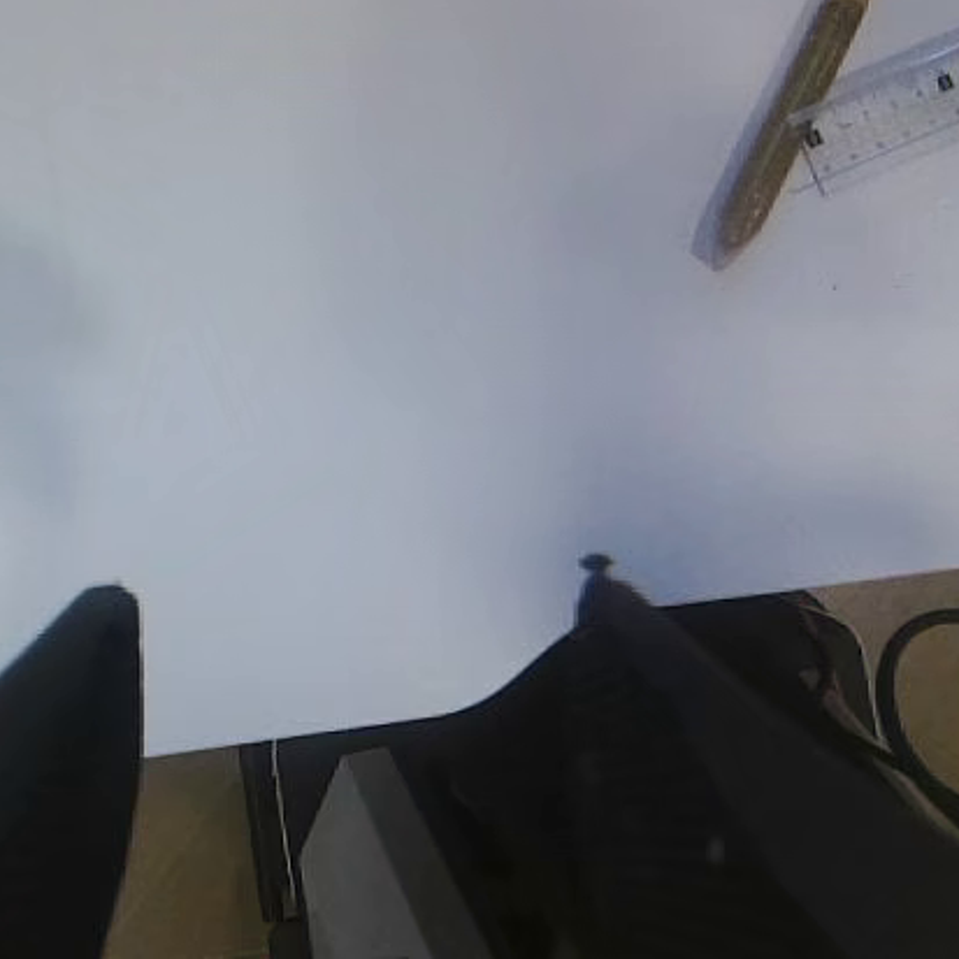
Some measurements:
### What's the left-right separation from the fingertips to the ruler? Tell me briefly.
8.0 in to the right, roughly.

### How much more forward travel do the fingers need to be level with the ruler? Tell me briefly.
Looks like 11.8 in.

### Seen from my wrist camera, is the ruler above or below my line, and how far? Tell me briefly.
Roughly 0.8 in up.

